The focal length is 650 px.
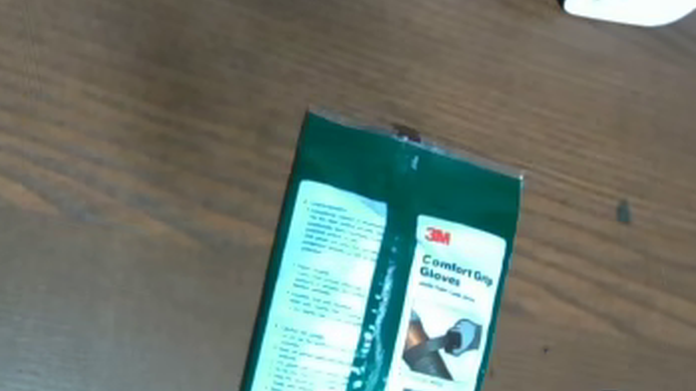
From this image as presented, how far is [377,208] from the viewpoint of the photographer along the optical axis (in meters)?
0.376

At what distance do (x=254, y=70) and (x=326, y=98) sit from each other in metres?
0.045

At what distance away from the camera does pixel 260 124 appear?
0.368m

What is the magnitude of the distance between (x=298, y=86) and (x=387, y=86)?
0.184 feet

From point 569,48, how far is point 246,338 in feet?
0.927

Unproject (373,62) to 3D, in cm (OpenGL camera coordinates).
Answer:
(1.5, 8.0, -39.7)

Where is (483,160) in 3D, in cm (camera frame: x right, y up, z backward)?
(8.3, 2.1, -41.1)

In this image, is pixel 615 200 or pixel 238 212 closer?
pixel 238 212

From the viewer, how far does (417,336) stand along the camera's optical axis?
0.366 m

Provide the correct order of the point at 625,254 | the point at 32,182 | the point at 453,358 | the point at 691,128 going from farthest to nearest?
1. the point at 691,128
2. the point at 625,254
3. the point at 453,358
4. the point at 32,182

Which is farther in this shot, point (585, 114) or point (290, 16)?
point (585, 114)

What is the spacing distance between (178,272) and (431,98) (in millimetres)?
185

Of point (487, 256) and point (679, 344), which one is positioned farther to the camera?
point (679, 344)

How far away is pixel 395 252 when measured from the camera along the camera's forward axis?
37.3cm

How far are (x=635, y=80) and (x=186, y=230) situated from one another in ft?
1.041

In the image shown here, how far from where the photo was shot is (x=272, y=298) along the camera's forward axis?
0.351 metres

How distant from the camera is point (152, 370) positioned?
32.9cm

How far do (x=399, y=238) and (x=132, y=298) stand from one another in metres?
0.152

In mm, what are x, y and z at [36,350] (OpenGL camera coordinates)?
(-157, -78, -312)

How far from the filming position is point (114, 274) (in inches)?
13.00

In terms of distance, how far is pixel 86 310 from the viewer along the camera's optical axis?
323mm

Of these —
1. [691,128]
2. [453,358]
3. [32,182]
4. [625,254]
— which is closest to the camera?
[32,182]

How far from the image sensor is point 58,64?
13.24 inches
